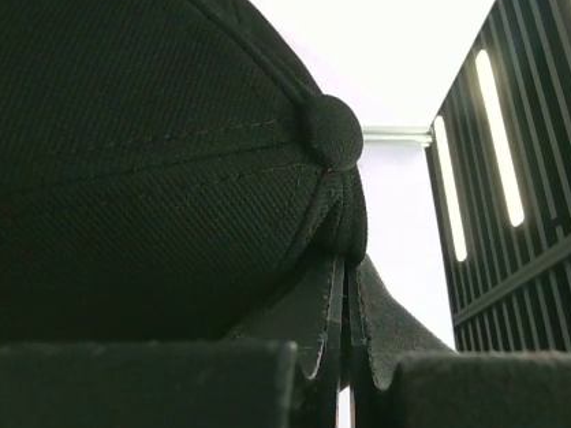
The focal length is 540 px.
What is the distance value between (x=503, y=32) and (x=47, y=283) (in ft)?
10.88

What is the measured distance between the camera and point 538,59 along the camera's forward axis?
2.63m

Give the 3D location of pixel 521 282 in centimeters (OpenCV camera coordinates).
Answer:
(128.6, 37.5, 280.5)

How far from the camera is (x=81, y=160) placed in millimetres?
107

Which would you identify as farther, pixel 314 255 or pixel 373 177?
pixel 373 177

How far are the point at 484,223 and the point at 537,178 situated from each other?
674 millimetres

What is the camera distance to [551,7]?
2471 mm

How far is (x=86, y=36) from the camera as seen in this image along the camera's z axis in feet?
0.36

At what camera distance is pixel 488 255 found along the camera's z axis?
3.30m

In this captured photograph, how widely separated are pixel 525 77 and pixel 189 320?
10.005 ft

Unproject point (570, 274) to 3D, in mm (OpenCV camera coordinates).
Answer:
(1338, 286, 2383)

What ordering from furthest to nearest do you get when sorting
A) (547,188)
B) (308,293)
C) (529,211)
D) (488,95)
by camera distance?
(488,95) → (529,211) → (547,188) → (308,293)

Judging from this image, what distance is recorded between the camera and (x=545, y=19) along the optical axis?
2539 millimetres

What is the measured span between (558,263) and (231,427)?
9.076ft

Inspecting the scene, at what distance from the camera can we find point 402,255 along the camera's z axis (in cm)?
100.4

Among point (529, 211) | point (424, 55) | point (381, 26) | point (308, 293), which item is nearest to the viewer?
point (308, 293)

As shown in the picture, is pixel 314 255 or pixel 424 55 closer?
pixel 314 255

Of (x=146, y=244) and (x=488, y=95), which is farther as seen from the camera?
(x=488, y=95)

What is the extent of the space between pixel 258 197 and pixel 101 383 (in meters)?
0.08

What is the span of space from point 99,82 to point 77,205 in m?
0.03

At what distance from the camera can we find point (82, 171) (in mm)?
106

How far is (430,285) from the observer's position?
0.98 metres

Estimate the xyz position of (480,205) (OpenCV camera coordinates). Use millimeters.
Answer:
(1277, -53, 3389)
